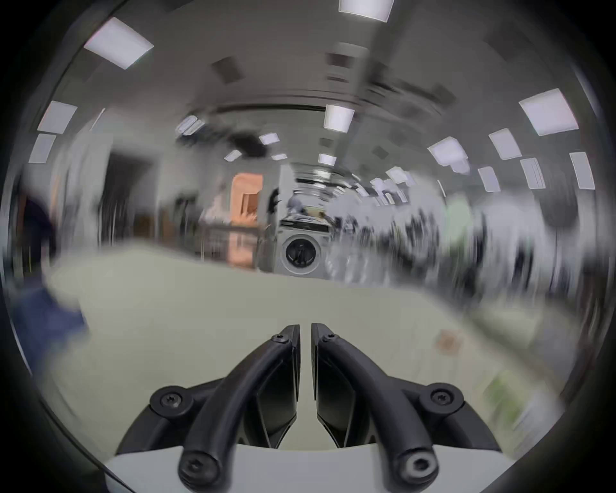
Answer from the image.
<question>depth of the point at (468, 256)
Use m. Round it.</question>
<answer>3.52</answer>
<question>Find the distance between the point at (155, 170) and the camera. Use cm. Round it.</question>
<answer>387</answer>
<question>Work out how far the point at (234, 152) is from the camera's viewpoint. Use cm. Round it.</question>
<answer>579</answer>
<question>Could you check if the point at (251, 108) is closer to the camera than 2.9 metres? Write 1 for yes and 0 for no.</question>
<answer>0</answer>
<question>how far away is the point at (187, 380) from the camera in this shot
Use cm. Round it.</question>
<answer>23</answer>
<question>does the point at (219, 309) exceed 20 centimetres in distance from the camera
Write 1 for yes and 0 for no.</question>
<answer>1</answer>
